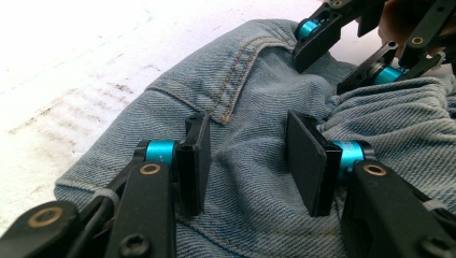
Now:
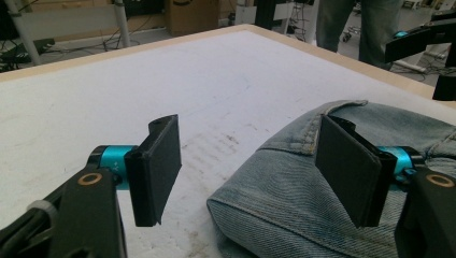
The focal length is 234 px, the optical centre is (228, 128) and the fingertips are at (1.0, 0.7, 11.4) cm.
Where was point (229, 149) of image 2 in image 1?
[119, 103]
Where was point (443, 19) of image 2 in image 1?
out of view
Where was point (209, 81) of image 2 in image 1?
[94, 17]
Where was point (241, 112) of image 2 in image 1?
[139, 51]
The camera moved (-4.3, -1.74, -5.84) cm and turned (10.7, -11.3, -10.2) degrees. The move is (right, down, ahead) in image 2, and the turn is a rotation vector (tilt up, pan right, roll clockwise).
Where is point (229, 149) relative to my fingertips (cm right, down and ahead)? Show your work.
Same point in image 1: (119, 103)
Lens distortion: small
Without the rotation = (119, 103) rotated by (-10.7, 11.3, 10.2) degrees = (173, 133)
Shift in x = 173 - 229 = -56 px
Pixels from centre = 173 - 228 = -55 px
Depth = (focal length · move right - pixels from centre · move ahead) / shift = (234 · (-4.3) - (-55) · (-5.84)) / (-56) = (-1006.2 - 321.2) / (-56) = -1327.4 / (-56) = 23.7 cm
Right of the camera = (x - centre x) · depth / focal length = (229 - 228) · 23.7 / 234 = 0.1 cm
Down from the camera = (y - centre y) · depth / focal length = (149 - 128) · 23.7 / 234 = 2.1 cm
From the fingertips = (right, down, depth) - fingertips = (0.1, 2.1, 23.7) - (1.0, 0.7, 11.4) = (-0.9, 1.4, 12.3) cm
Would the fingertips close on that exact spot? no
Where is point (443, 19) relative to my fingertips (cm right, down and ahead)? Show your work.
Same point in image 1: out of view, so can't triangulate
Estimated depth ≈ 21.7 cm
Right of the camera ≈ 20.1 cm
Down from the camera ≈ -10.2 cm
From the fingertips = (right, down, depth) - fingertips = (20.1, -10.2, 21.7) - (1.0, 0.7, 11.4) = (19.1, -10.9, 10.3) cm
Would the fingertips close on that exact spot? no
